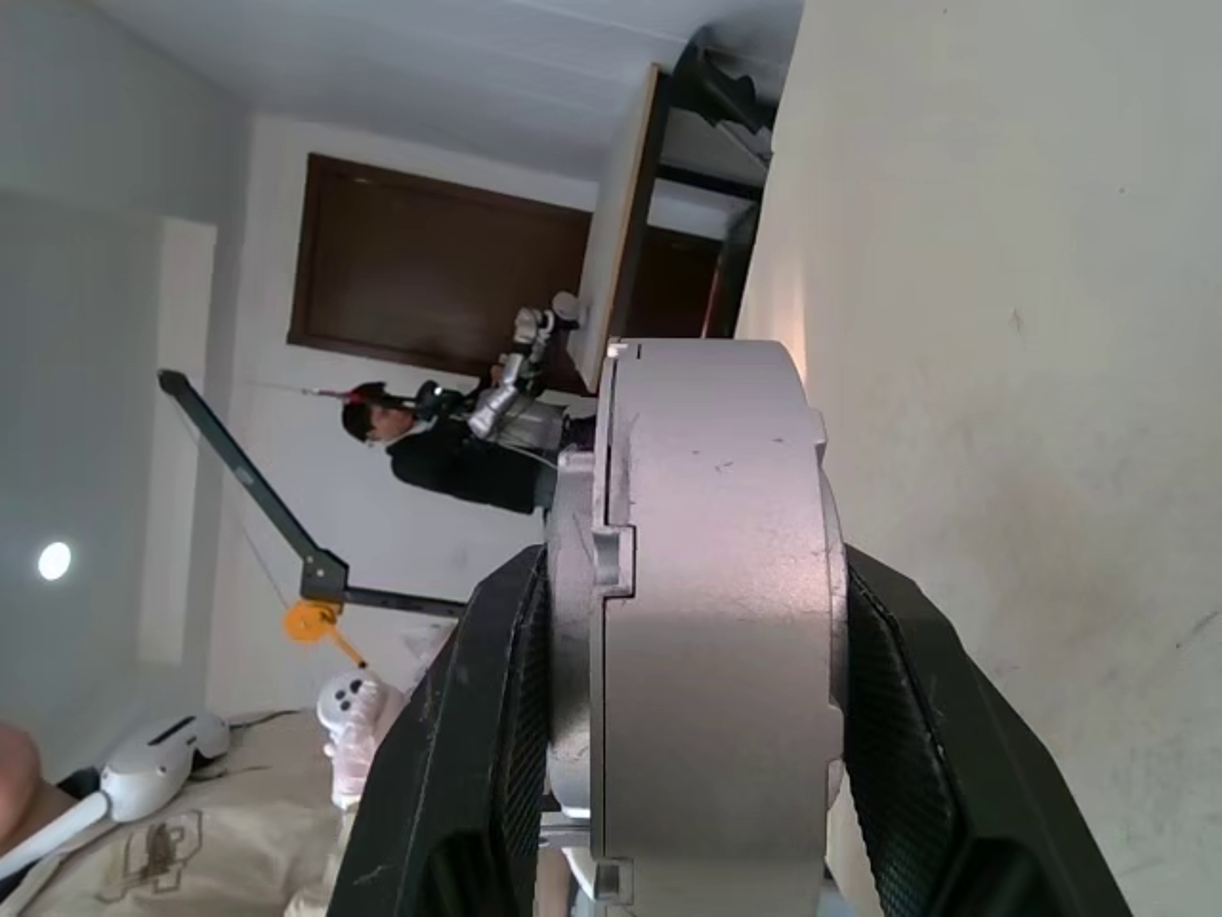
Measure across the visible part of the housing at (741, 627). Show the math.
Physical span ≈ 2.6 cm
Opposite edges: (592, 627), (844, 627)
Span in the image = 844 − 592 = 252 px
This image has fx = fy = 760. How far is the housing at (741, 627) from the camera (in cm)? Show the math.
Distance = focal length × physical span / span in the image = 760 × 2.6 / 252 = 7.8 cm
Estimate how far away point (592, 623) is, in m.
0.078
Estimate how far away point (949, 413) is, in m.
0.307
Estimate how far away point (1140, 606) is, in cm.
20.4
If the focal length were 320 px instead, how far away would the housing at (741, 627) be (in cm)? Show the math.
Distance = focal length × physical span / span in the image = 320 × 2.6 / 252 = 3.3 cm
